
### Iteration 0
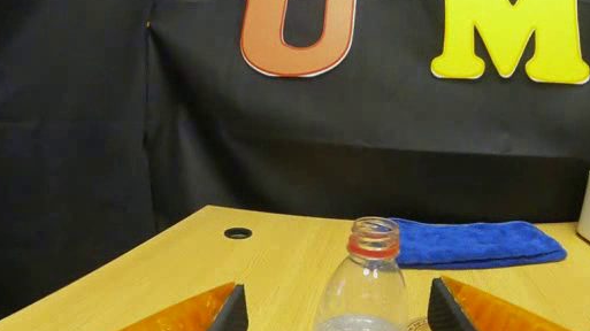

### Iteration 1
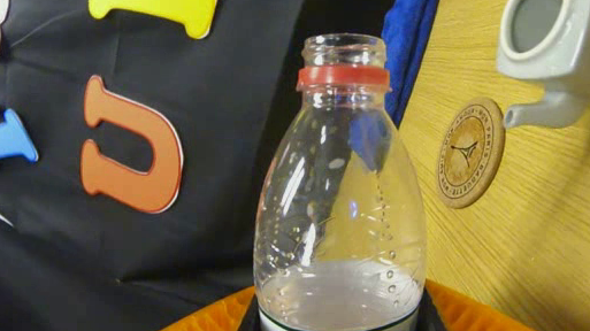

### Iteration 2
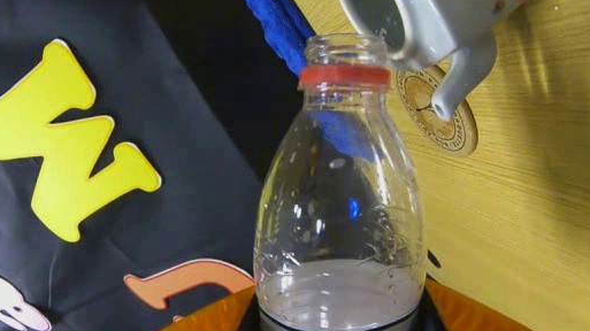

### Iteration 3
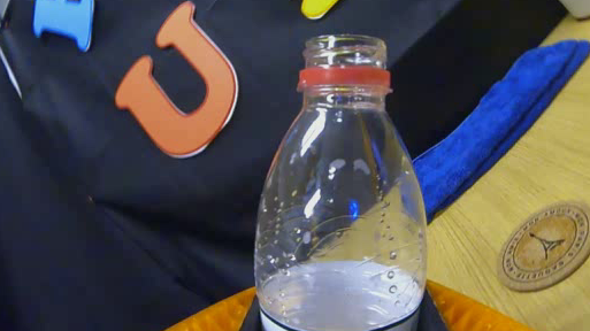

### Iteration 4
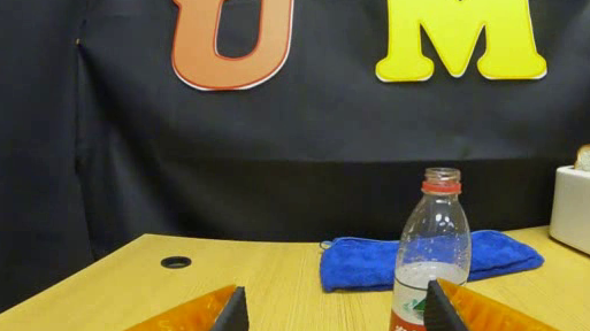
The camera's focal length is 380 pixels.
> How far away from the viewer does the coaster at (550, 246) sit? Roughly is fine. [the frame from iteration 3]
approx. 0.23m
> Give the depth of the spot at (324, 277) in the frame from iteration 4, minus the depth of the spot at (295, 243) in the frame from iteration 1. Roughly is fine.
0.39m

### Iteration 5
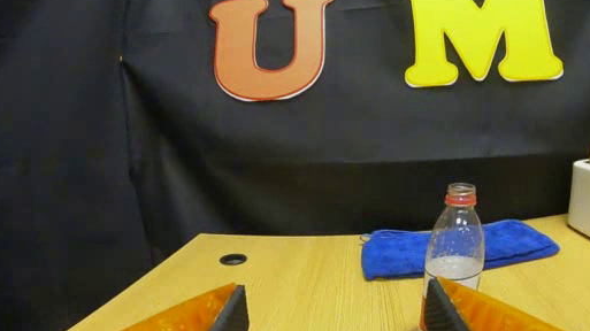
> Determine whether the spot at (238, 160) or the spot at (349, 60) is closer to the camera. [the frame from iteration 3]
the spot at (349, 60)
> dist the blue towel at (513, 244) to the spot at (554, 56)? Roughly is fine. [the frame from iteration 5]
approx. 0.43m
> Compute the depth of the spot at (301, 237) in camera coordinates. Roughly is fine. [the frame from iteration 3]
approx. 0.10m
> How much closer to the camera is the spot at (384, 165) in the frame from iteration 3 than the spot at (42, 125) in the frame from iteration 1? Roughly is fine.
0.63m
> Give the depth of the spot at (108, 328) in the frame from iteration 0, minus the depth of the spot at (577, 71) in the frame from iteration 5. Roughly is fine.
-0.21m
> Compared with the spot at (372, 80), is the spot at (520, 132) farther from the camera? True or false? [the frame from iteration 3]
true
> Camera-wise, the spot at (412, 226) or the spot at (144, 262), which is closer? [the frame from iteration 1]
the spot at (412, 226)
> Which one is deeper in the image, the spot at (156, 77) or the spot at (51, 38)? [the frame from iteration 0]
the spot at (156, 77)
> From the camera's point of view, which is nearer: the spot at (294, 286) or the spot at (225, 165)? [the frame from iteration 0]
the spot at (294, 286)
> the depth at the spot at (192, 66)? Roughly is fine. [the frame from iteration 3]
approx. 0.67m
